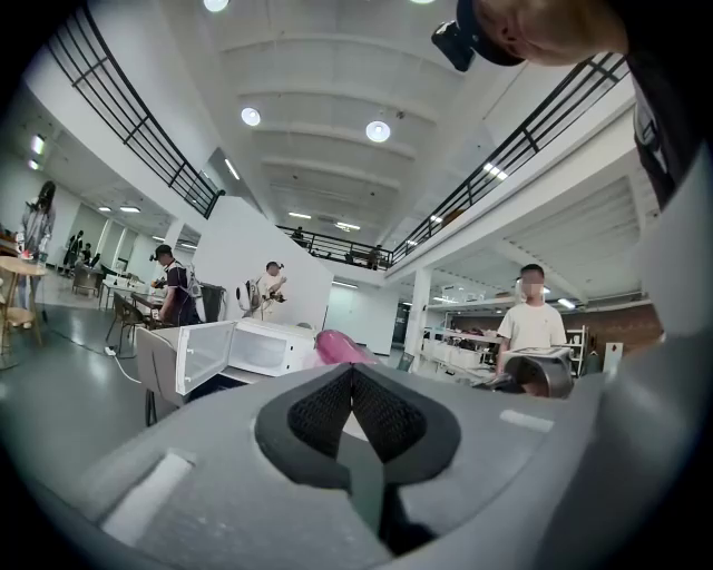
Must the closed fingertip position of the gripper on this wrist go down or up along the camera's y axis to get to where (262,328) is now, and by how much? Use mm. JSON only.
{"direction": "down", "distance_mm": 183}

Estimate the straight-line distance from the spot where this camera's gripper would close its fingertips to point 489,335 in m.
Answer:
2.38

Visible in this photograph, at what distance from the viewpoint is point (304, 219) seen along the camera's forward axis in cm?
758.7

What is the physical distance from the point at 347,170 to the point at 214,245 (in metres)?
4.72

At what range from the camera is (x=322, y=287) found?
12.918 feet

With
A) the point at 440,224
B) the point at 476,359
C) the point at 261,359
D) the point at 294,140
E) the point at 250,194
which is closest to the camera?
the point at 261,359

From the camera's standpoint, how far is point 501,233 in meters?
1.65

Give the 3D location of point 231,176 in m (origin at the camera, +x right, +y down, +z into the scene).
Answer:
(-4.260, -3.695, 4.421)

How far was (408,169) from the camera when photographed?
473.5cm

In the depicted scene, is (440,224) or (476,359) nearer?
(476,359)

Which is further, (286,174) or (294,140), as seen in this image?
(286,174)

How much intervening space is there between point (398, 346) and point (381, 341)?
0.66 metres

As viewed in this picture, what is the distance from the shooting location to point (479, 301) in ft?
6.18

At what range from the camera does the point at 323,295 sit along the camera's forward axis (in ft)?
12.82

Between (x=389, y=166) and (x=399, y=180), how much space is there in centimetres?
64.8

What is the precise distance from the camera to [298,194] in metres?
6.44

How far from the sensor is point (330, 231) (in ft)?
26.19

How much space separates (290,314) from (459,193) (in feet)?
14.45

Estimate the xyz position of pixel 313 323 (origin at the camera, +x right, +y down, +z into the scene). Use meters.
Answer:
(-0.943, 0.902, 3.692)

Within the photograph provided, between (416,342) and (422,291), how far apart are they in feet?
3.38

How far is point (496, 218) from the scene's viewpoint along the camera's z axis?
1624 millimetres

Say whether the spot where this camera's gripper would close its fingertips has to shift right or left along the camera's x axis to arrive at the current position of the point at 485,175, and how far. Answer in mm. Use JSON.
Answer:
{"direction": "right", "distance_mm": 2160}

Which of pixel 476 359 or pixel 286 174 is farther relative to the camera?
pixel 286 174

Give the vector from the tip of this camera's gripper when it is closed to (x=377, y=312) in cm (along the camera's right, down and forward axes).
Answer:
(76.4, 96.3, 576.1)

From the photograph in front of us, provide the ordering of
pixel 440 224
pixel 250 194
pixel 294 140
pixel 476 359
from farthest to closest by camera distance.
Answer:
pixel 250 194 > pixel 294 140 > pixel 440 224 > pixel 476 359

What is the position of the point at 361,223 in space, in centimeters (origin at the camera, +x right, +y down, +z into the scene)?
(28.3, -276.4, 740.6)

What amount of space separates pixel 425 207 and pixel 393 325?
14.194ft
